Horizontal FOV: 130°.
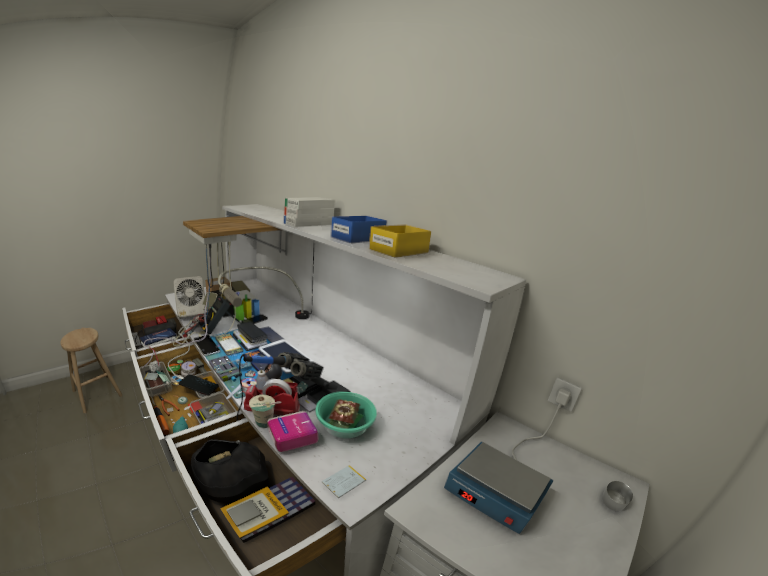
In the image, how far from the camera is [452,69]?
0.907m

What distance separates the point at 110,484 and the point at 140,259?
5.182ft

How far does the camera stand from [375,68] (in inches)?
43.98

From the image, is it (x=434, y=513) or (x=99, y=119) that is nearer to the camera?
(x=434, y=513)

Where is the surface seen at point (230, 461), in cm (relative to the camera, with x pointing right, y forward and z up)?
(-41.5, 76.8, -46.9)

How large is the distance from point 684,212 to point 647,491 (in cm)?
76.0

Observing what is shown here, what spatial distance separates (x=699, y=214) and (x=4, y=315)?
3480mm

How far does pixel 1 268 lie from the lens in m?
1.209

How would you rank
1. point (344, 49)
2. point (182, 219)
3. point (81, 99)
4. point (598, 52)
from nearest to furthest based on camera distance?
point (598, 52) → point (344, 49) → point (81, 99) → point (182, 219)

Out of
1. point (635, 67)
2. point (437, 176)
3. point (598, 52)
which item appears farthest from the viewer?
point (437, 176)

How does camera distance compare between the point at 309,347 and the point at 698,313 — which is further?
the point at 309,347

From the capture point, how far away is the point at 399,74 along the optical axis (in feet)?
3.442

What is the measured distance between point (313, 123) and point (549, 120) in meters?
1.074

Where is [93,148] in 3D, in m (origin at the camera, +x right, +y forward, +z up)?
(-1.946, 1.537, 0.934)

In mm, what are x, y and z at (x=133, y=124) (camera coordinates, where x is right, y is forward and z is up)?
(-1727, 1692, 1127)

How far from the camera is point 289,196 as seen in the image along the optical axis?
65.17 inches

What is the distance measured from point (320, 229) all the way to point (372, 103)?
530 millimetres

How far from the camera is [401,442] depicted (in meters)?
0.887

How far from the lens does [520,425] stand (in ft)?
3.106

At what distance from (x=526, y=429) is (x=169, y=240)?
2.540m

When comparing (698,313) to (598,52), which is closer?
(698,313)

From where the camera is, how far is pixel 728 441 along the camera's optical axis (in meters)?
0.490

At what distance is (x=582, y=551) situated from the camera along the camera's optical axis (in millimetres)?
501
